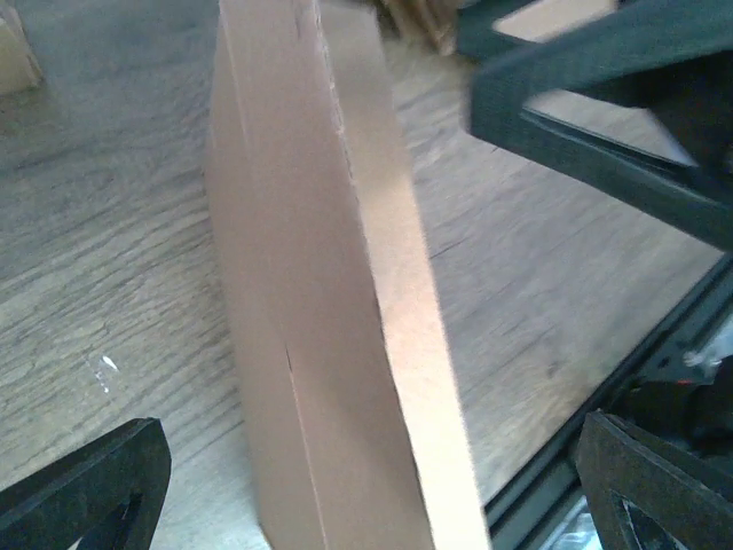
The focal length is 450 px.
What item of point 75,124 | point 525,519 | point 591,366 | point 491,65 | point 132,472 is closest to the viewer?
point 132,472

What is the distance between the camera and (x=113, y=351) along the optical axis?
0.296 metres

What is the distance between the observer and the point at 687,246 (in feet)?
1.696

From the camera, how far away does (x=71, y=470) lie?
2.67 inches

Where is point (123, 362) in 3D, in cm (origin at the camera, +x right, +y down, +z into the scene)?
(-16.5, 5.6, 29.7)

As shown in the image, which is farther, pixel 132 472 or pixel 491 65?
pixel 491 65

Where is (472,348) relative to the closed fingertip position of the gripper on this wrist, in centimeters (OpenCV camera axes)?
(8.8, 2.6, 29.7)

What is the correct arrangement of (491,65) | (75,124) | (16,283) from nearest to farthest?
(491,65) < (16,283) < (75,124)

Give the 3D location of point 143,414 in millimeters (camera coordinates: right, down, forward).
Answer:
(-151, 90, 296)

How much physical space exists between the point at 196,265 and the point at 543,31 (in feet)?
1.336

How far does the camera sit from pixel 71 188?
303 mm

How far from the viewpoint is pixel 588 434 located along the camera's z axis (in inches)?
3.59

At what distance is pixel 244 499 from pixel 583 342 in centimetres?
33.6

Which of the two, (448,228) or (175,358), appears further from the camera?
(448,228)

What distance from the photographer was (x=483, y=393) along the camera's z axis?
390mm

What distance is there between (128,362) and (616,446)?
0.301 m

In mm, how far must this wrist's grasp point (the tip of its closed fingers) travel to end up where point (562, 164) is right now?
80

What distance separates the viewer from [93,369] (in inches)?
11.42

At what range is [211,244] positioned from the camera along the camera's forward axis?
329 millimetres

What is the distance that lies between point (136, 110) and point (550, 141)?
320 millimetres

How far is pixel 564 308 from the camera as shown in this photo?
43.6 cm

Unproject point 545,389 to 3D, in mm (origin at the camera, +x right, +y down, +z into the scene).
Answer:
(162, 102, 413)

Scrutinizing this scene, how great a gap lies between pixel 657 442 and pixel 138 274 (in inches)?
12.42

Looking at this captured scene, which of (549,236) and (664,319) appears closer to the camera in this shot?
(549,236)

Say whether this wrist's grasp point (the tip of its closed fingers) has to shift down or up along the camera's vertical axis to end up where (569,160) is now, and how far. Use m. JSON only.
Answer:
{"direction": "up", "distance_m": 0.063}

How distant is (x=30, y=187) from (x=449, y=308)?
322mm

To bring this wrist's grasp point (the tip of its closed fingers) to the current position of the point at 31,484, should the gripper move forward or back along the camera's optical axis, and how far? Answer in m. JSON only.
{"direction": "back", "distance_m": 0.031}
